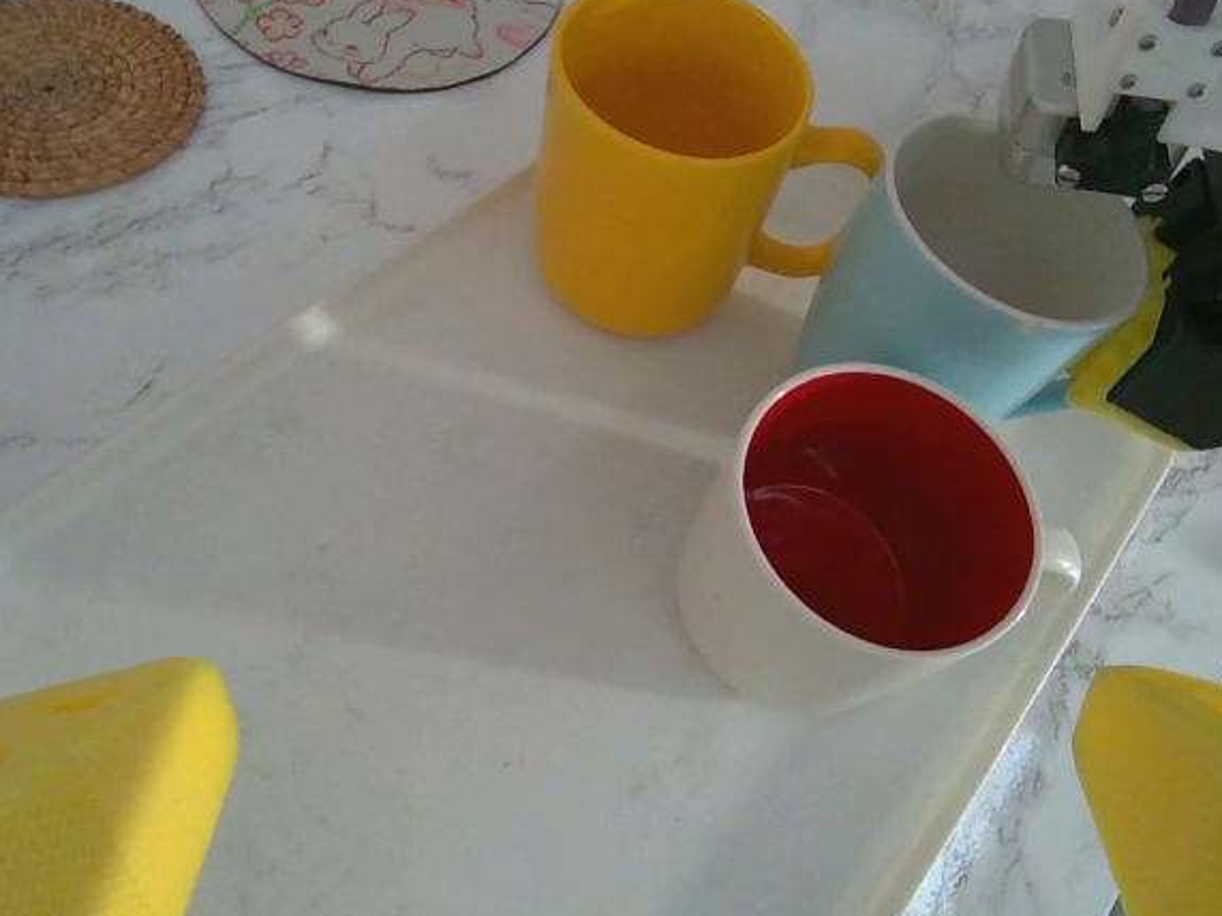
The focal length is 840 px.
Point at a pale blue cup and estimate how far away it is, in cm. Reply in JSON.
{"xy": [970, 289], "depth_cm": 21.9}
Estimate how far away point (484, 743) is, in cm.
24.8
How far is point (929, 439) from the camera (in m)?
0.24
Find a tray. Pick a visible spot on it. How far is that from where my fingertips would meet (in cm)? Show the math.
Where the fingertips would meet: at (654, 709), depth ≈ 9.5 cm
Tray: at (394, 559), depth ≈ 26.8 cm
Forward = object depth - fingertip depth = 26.8 - 9.5 = 17.3 cm
Right of the fingertips ≈ -8.1 cm
Down from the fingertips ≈ 0.6 cm
Total distance = √(forward² + right² + down²) = √(17.3² + (-8.1)² + 0.6²) = 19.1 cm
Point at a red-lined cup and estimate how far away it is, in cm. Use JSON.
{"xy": [820, 632], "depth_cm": 19.8}
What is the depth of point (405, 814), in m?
0.24
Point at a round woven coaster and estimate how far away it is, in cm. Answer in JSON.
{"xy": [71, 95], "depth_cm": 32.4}
